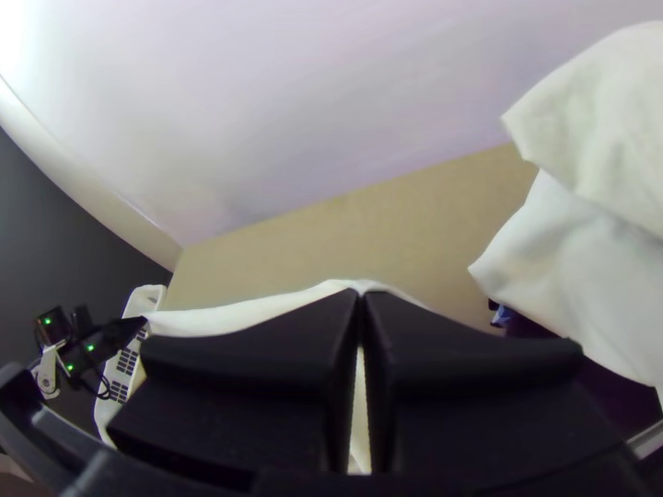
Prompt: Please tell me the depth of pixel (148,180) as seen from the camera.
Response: 83.8 centimeters from the camera.

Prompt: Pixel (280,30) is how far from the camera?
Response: The camera is 38.5 centimeters from pixel (280,30).

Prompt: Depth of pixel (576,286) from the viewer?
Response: Pixel (576,286) sits about 11.5 centimeters away.

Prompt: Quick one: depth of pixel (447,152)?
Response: Pixel (447,152) sits about 51.0 centimeters away.

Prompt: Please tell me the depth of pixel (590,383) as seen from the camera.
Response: Depth: 15.4 centimeters.

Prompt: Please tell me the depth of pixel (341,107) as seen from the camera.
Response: 48.9 centimeters from the camera.

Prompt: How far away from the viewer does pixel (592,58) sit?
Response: Maybe 8.9 centimeters.

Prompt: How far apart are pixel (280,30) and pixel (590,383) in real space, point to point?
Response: It's about 55.1 centimeters.

